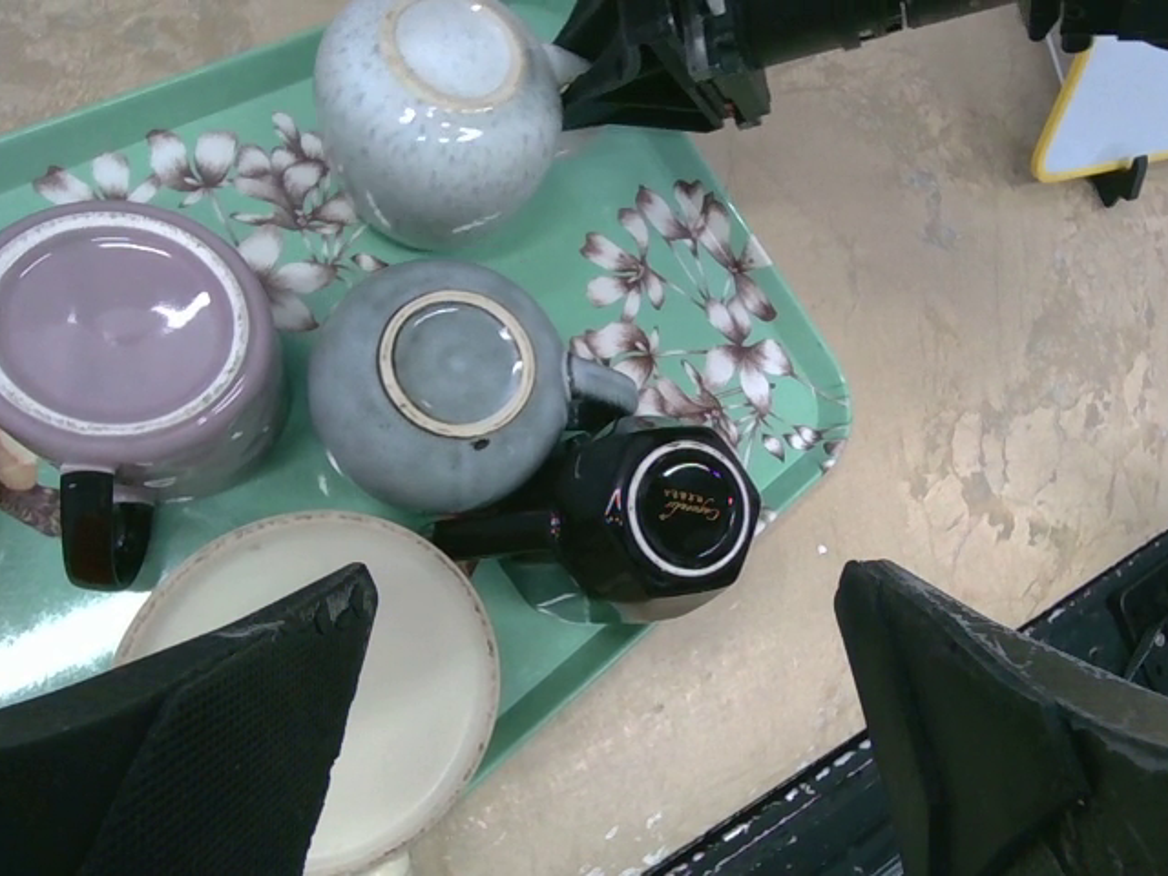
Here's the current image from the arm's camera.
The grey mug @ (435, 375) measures 9 centimeters across.
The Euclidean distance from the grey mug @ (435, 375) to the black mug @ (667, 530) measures 10 centimeters.
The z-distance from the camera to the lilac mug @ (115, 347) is 23 centimeters.
